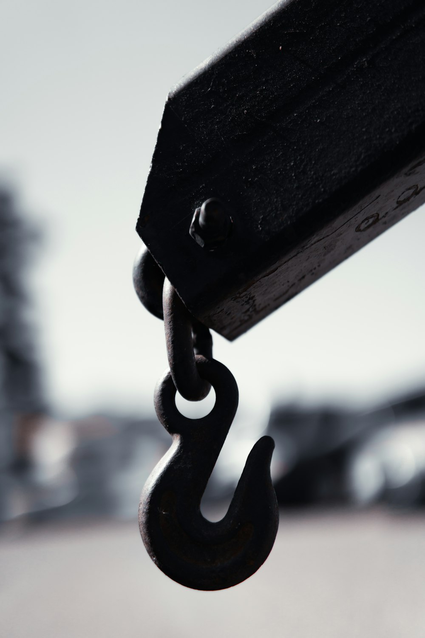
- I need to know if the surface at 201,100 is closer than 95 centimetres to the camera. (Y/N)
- Y
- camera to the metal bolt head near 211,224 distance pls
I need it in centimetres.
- 43.8 centimetres
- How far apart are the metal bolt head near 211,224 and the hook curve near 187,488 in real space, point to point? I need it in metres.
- 0.139 metres
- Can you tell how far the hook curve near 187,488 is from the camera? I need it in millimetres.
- 490 millimetres
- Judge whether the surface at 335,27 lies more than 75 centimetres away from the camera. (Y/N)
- N
